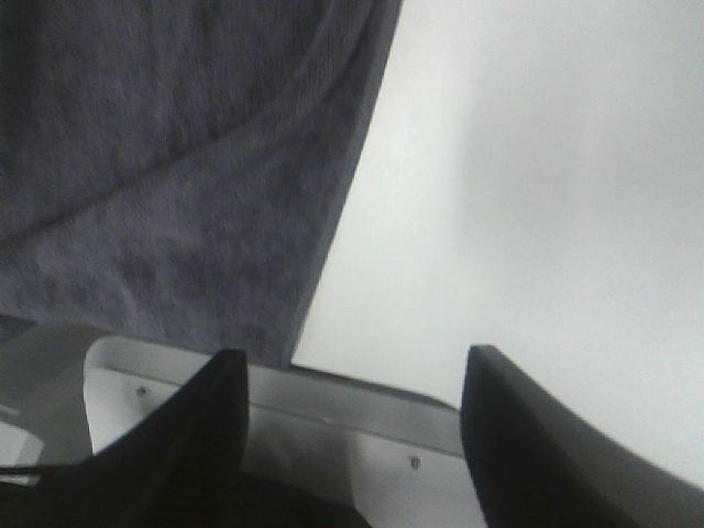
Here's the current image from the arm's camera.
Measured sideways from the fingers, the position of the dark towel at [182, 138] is 73 mm left.
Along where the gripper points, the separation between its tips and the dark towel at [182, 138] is 146 mm.
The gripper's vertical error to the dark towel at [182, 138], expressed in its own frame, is 29 mm up.
